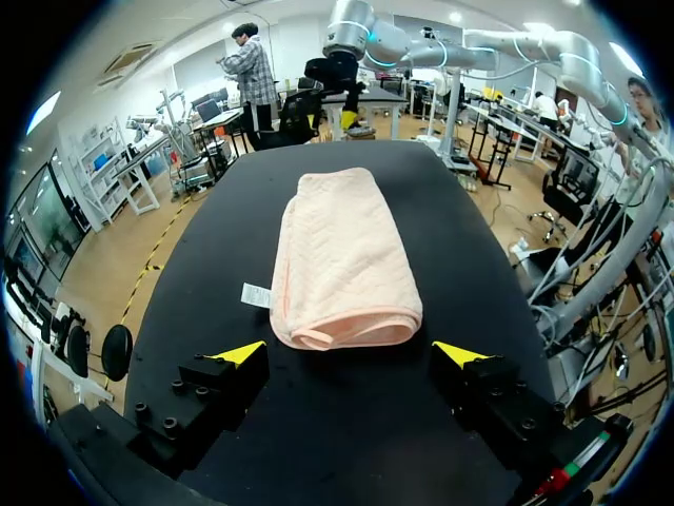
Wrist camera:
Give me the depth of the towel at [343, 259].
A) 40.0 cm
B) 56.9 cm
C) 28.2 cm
C) 28.2 cm

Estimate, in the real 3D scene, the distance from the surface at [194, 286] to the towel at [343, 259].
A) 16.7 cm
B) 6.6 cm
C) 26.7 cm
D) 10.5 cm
C) 26.7 cm

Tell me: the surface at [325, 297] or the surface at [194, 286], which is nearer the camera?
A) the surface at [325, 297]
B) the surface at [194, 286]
A) the surface at [325, 297]

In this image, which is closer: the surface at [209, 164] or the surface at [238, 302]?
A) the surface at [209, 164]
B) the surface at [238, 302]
B) the surface at [238, 302]

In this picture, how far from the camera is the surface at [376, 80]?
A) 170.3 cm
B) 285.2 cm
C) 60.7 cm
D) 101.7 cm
B) 285.2 cm

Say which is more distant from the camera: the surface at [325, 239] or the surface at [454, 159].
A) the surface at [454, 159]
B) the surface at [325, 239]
A) the surface at [454, 159]

